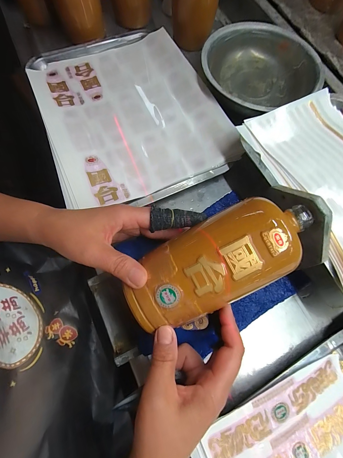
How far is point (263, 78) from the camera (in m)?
0.348
